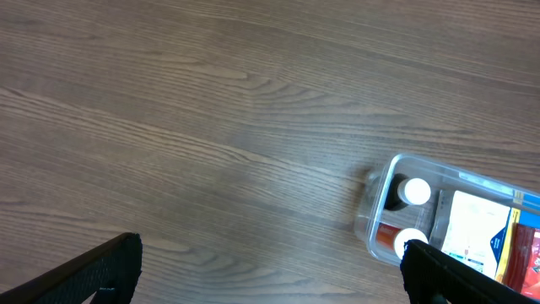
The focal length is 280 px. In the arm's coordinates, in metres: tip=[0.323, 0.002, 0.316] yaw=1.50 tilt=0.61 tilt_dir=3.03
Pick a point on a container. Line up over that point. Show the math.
Container: pixel (445, 176)
Spot straight below the gripper: (264, 206)
Gap right in the image ~ 0.242 m
Gap up in the image ~ 0.043 m
Image right, in the arm's axes = (cos(yaw), sin(yaw)) = (cos(1.50), sin(1.50)) = (0.071, 0.997)
Image up, in the arm's axes = (-sin(yaw), cos(yaw)) = (-0.997, 0.071)
Move = gap right * image right + gap up * image up = 0.242 * (0.071, 0.997) + 0.043 * (-0.997, 0.071) = (-0.026, 0.244) m
Target = tip + move = (0.323, 0.002) + (-0.026, 0.244) = (0.297, 0.246) m
Distance to move = sqrt((-0.026)**2 + 0.244**2) = 0.245 m
Lined up before the move (within 0.02 m)? 0.245 >= 0.02, so no
